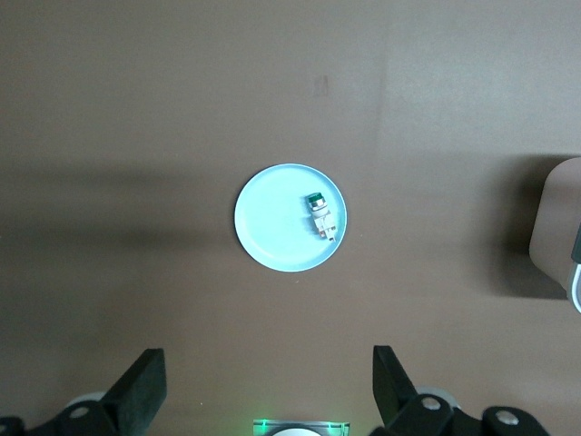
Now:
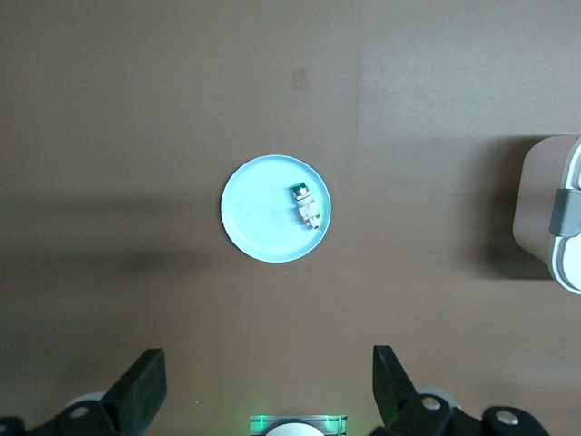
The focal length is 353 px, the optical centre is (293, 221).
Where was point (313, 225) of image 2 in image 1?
[328, 237]
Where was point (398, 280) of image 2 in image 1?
[409, 293]
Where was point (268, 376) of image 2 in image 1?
[273, 382]
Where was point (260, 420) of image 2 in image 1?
[262, 423]
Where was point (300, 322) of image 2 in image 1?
[309, 330]
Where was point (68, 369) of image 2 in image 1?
[74, 366]
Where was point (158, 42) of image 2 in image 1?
[177, 42]
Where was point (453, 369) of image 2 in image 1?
[459, 382]
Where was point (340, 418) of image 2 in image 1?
[343, 425]
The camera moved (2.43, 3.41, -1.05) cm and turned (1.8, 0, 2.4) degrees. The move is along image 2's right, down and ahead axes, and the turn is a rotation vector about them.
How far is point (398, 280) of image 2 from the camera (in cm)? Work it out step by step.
Match in image 1: (409, 293)
Lens distortion: small
With the camera's turn undone = (409, 293) rotated by (-1.8, 0, -2.4) degrees = (413, 300)
Parallax in y = 300 - 280 = 20 px
Pixels from centre = 300 - 221 = 79 px
Depth = (focal length × move down - pixels from centre × move ahead) / parallax = (353 × 3.41 - 79 × (-1.05)) / 20 = (1203.73 - (-82.95)) / 20 = 1286.68 / 20 = 64.3 cm
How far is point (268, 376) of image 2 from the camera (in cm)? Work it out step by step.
Match in image 1: (273, 382)
Lens distortion: small
With the camera's turn undone = (273, 382) rotated by (-1.8, 0, -2.4) degrees = (280, 396)
Parallax in y = 396 - 376 = 20 px
Pixels from centre = 396 - 221 = 175 px
Depth = (focal length × move down - pixels from centre × move ahead) / parallax = (353 × 3.41 - 175 × (-1.05)) / 20 = (1203.73 - (-183.75)) / 20 = 1387.48 / 20 = 69.4 cm
